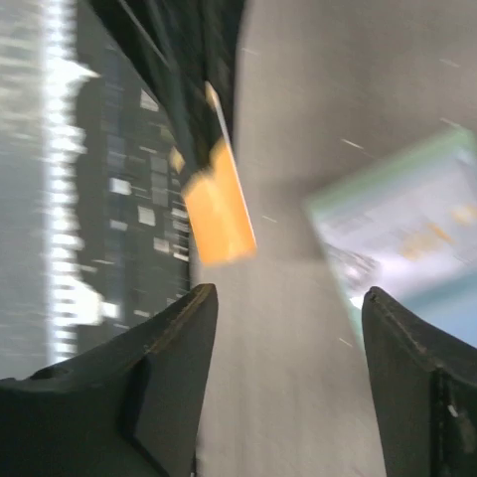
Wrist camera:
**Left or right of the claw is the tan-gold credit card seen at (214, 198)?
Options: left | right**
left

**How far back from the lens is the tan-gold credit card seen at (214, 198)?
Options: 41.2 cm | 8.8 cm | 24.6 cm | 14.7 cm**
14.7 cm

